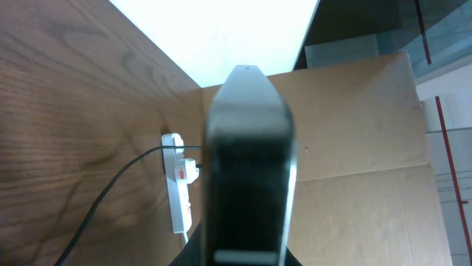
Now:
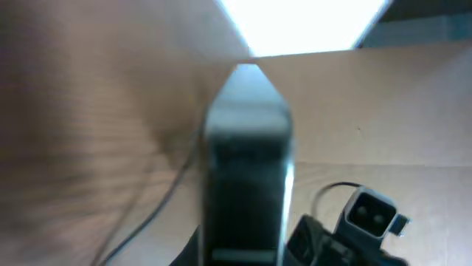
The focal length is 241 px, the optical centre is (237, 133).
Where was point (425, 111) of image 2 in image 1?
[367, 122]
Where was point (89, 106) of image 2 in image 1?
out of view
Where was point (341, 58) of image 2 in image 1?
[286, 78]
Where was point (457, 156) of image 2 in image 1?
[401, 160]
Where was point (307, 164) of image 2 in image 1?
hidden
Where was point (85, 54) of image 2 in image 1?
out of view
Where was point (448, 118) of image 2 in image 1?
[387, 126]
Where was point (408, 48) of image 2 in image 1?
[343, 65]
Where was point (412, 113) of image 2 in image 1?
[357, 124]
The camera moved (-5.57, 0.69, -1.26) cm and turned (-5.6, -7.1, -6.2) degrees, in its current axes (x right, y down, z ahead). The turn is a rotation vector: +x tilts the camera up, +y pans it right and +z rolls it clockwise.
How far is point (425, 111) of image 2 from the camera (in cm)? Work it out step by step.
Same point in image 1: (367, 122)
Lens distortion: small
Without the rotation = (367, 122) rotated by (5.6, 7.1, 6.2) degrees = (411, 114)
Shift in x = 411 − 425 = -14 px
Pixels from centre = 411 − 237 = 174 px
Depth = (focal length × move right − pixels from centre × move ahead) ÷ shift = (241 × (-5.57) − 174 × (-1.26)) ÷ (-14) = (-1342.37 − (-219.24)) ÷ (-14) = -1123.13 ÷ (-14) = 80.2 cm
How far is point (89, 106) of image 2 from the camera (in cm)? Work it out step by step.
Same point in image 1: out of view, so can't triangulate
Depth by eye ≈ 18.6 cm
